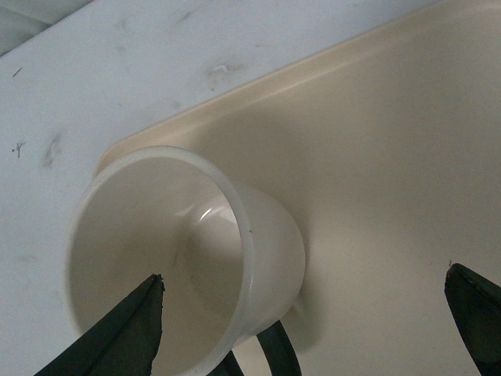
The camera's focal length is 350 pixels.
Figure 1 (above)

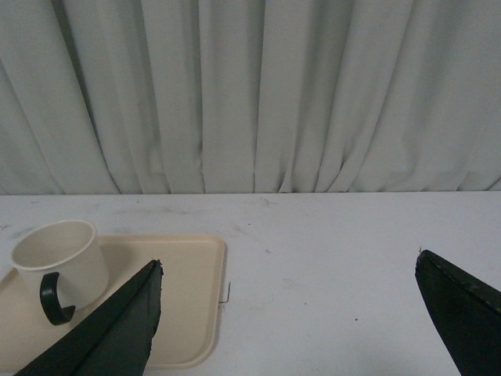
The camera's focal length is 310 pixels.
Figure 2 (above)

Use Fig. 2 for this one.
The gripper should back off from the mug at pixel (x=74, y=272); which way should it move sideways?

right

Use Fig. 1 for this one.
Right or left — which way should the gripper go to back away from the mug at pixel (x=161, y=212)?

right

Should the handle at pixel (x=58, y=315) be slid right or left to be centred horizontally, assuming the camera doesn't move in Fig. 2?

right

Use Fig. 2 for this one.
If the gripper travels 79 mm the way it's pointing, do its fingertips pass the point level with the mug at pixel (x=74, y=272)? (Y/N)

N

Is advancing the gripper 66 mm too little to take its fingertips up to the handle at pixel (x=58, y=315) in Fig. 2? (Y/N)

Y

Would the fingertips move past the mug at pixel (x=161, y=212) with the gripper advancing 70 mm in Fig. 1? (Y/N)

N

